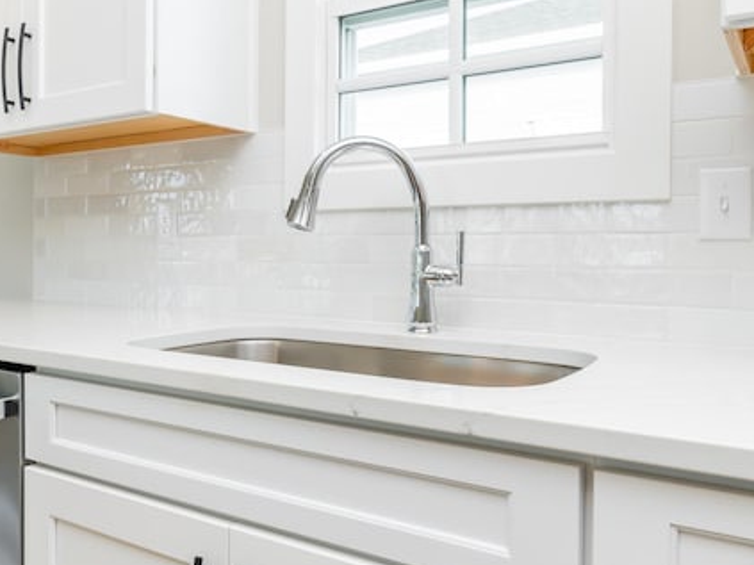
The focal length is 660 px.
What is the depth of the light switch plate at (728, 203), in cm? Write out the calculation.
Endpoints: (725, 167), (725, 240)
True span ≈ 12.5 cm
Apparent span = 240 − 167 = 73 px
Distance from the camera = focal length × true span ÷ apparent span = 660 × 12.5 ÷ 73 = 113.0 cm
